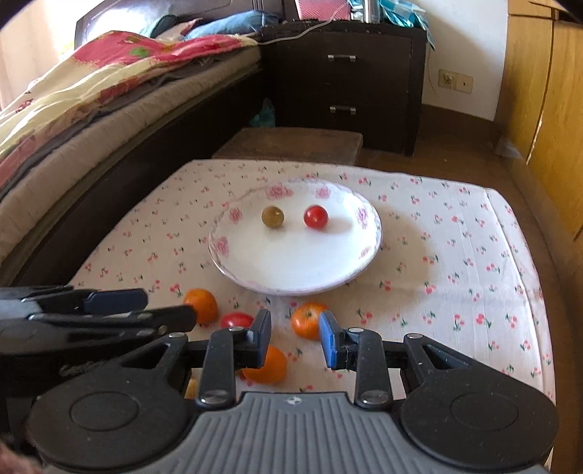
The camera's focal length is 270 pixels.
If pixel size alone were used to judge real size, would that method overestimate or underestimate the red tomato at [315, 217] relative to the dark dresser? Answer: Overestimate.
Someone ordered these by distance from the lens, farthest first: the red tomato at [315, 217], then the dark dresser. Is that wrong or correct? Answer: Wrong.
